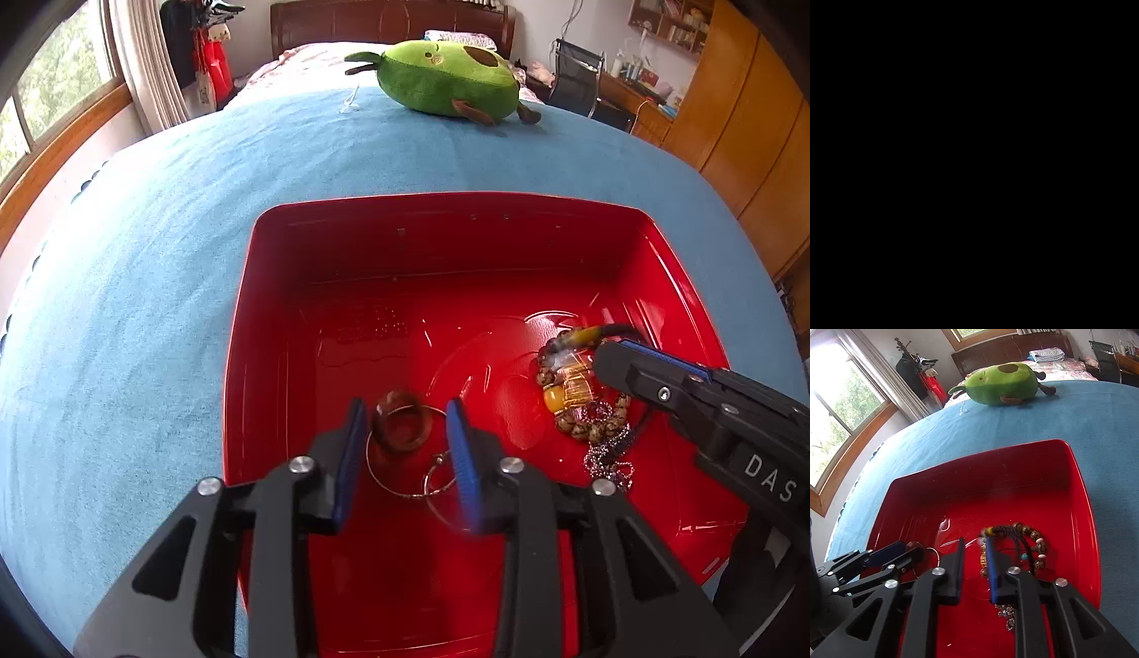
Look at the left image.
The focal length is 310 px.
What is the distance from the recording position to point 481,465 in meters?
0.078

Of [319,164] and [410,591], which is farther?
[319,164]

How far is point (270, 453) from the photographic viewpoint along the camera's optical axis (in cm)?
12.0

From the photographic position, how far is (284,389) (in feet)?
0.509

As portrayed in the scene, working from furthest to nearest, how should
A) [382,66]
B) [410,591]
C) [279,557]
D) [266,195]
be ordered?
1. [382,66]
2. [266,195]
3. [410,591]
4. [279,557]

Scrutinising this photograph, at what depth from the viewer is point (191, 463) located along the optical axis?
13.4 cm

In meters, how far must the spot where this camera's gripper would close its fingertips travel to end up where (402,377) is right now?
0.039

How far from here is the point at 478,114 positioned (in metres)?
0.289

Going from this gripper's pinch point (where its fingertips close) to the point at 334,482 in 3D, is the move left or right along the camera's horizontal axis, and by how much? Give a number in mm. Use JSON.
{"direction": "left", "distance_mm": 19}

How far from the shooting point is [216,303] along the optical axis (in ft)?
0.597

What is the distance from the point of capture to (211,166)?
26.8 cm

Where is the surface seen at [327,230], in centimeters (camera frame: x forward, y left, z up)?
(15.2, 4.0, 5.3)

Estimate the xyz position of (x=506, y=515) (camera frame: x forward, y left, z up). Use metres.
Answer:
(0.061, -0.023, -0.042)

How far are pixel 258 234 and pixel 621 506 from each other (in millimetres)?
169

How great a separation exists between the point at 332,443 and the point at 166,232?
0.270 metres

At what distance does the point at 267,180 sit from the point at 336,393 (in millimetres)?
213

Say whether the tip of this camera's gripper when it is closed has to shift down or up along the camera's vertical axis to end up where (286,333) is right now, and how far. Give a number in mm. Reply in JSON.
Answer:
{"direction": "up", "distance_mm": 35}

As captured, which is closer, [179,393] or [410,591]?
[410,591]

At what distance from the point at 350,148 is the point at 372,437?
26.8cm

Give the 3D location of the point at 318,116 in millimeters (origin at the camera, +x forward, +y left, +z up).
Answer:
(317, 111, 277)

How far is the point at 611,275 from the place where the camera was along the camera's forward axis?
0.205 metres

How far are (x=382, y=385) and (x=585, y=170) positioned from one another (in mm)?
337

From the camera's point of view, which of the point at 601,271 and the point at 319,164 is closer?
the point at 601,271

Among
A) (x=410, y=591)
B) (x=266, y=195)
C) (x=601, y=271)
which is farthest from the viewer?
(x=266, y=195)

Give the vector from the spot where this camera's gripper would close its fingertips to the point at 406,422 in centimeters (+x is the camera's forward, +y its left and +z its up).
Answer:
(2.3, 0.0, -1.0)

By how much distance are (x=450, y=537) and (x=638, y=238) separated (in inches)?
8.87

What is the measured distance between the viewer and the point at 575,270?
203mm
